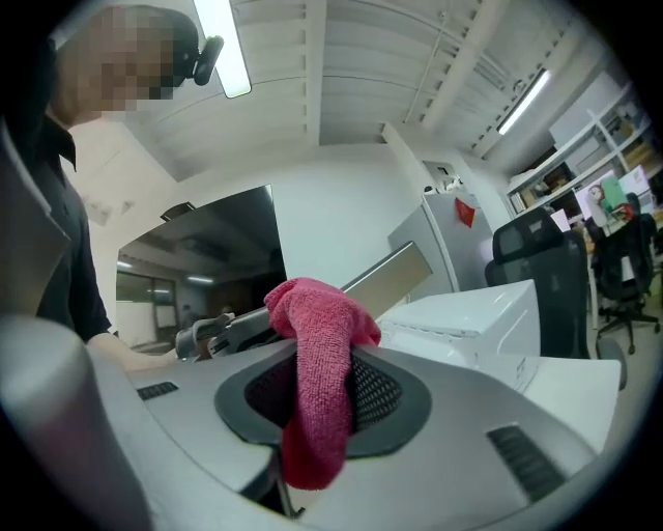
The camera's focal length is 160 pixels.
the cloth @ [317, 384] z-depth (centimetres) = 7.3
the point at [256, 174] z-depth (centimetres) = 135.7
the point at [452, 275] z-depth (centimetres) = 66.9
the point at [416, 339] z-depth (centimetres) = 32.7
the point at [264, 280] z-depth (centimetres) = 59.2
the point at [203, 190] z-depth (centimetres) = 128.3
